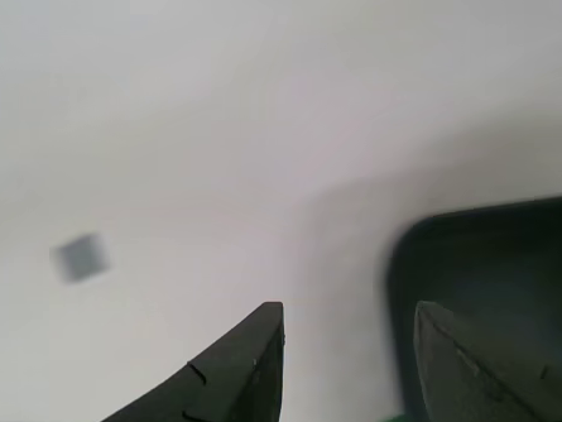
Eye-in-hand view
[request] I'm checking: the spot at (433, 313) further than 7 cm from the camera? Return a boolean.
[reply] true
[request] Distance of the spot at (76, 204) relative to the spot at (403, 49)?
[reply] 20.3 cm
[request] How far into the scene is the spot at (144, 95), counting from the camera?
[reply] 29.0 cm
[request] Where along the depth axis is the spot at (76, 204), counting from the camera?
[reply] 28.4 cm
[request] Quick sanity check: the spot at (403, 49) more than 20 cm out from the camera? Return a boolean.
[reply] true
